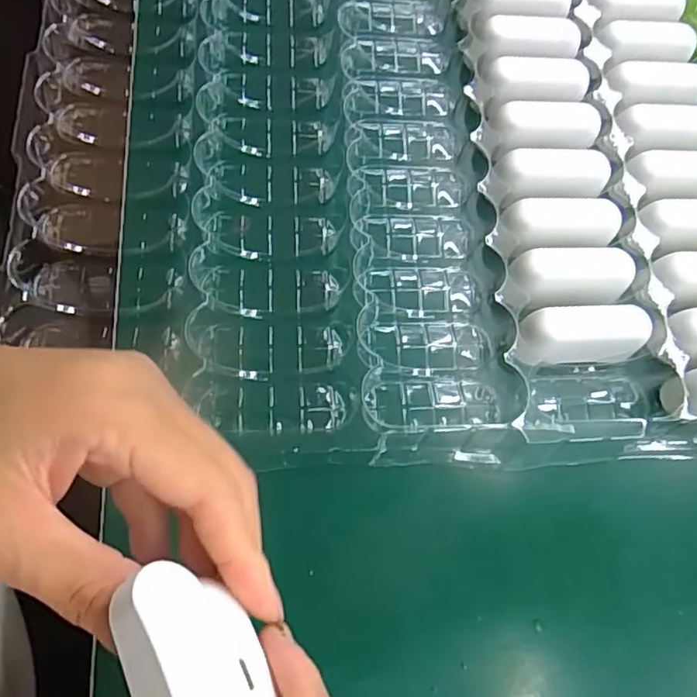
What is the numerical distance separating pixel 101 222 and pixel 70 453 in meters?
0.172

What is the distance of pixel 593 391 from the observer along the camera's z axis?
28.8cm

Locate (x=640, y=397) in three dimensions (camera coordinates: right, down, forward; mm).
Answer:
(146, 24, 288)

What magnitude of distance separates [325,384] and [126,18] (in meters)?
0.236

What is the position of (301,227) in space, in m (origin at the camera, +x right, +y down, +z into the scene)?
(-0.024, -0.063, 0.298)

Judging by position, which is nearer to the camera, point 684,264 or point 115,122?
point 115,122

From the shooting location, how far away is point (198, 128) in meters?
0.292

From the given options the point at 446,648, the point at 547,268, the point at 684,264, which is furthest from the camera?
the point at 684,264

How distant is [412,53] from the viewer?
0.341m

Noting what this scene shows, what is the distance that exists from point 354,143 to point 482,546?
21.7 cm

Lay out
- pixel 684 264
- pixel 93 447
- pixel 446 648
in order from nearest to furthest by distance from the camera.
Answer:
pixel 93 447 → pixel 446 648 → pixel 684 264

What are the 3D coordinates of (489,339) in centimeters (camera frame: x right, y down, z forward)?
(7.1, -0.5, 29.0)

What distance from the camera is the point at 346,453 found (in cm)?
26.5

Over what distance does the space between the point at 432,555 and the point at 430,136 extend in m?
0.225

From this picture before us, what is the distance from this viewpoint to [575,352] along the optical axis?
0.900 ft

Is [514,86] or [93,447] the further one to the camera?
[514,86]

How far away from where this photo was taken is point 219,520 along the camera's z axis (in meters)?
0.165

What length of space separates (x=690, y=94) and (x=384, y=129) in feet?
0.583

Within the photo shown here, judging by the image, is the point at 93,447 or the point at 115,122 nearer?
the point at 93,447

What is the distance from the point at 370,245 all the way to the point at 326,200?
34 millimetres

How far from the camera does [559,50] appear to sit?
0.327 meters

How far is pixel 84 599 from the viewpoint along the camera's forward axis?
0.147m

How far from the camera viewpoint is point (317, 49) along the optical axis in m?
0.330
